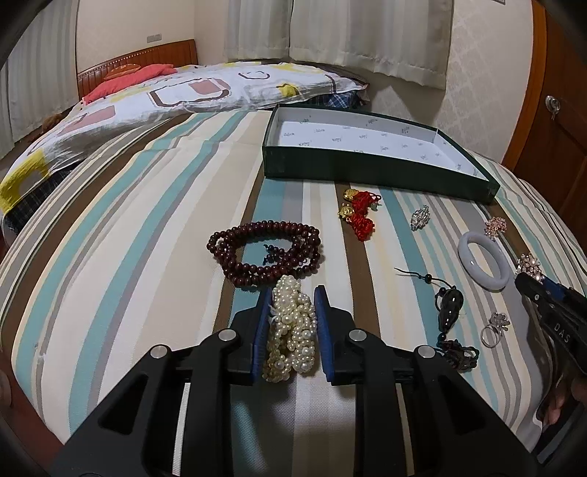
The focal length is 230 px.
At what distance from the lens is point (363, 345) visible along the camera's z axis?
66mm

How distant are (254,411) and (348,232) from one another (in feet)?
0.470

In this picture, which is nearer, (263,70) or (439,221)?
(439,221)

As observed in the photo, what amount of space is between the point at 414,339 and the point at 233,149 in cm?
28.5

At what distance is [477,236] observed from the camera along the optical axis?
7.03 inches

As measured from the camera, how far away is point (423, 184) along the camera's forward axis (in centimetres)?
22.8

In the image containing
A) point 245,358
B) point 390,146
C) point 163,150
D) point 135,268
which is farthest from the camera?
point 390,146

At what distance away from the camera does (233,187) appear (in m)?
0.214

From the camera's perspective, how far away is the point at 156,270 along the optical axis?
14.0 cm

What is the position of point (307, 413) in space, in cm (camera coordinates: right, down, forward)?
(0.7, 8.7, 8.6)

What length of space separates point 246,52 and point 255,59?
0.107 meters

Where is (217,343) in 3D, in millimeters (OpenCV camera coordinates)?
(-25, 35, 65)

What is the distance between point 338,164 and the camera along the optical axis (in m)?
0.216

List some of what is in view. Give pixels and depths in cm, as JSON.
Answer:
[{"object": "patterned quilt", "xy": [147, 106], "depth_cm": 44.8}, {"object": "small silver brooch", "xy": [420, 217], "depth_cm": 19.4}, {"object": "open dark green box", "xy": [371, 145], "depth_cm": 31.8}, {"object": "red knot charm", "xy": [360, 213], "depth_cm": 18.9}]

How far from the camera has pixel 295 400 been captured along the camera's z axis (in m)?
0.091

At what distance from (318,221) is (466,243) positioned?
14.2 centimetres

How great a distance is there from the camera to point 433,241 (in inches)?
7.01

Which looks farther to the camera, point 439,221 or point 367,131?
point 367,131
